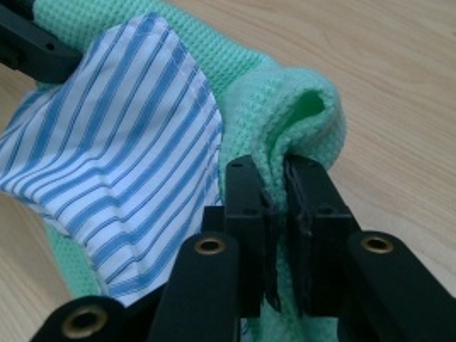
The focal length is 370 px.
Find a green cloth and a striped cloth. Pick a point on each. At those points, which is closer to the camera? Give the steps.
Green cloth: at (278, 102), depth ≈ 9.9 cm
Striped cloth: at (104, 155), depth ≈ 13.6 cm
Depths: 9.9 < 13.6
Closer: green cloth
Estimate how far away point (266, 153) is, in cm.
10.1
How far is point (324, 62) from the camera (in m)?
0.251
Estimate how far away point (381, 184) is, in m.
0.195
